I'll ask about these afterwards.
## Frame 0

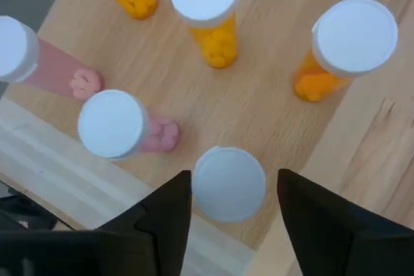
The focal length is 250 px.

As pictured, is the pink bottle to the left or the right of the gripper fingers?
Left
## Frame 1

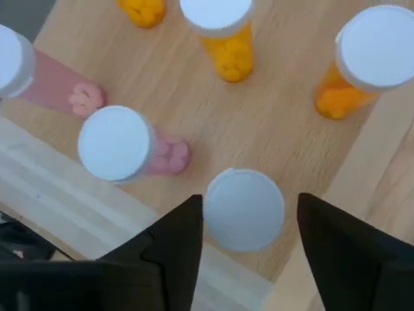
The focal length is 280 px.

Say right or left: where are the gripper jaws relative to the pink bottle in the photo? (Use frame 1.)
Right
